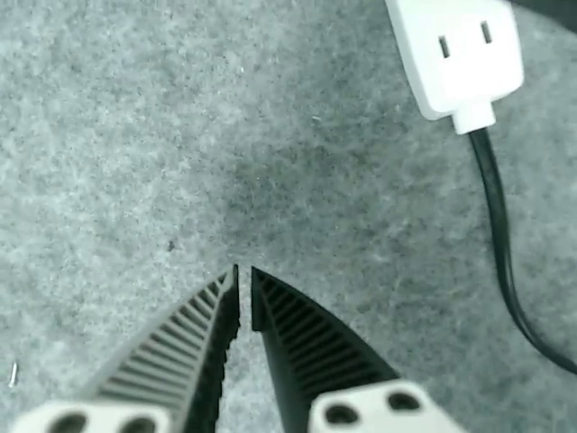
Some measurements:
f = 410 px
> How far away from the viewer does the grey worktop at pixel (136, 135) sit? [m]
0.129 m
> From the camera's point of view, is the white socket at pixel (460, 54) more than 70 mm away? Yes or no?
yes
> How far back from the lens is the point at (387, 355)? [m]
0.127 m
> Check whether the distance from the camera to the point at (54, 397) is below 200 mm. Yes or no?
yes
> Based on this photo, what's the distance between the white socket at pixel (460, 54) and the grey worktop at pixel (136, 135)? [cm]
9.7 cm
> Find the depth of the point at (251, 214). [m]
0.128 m
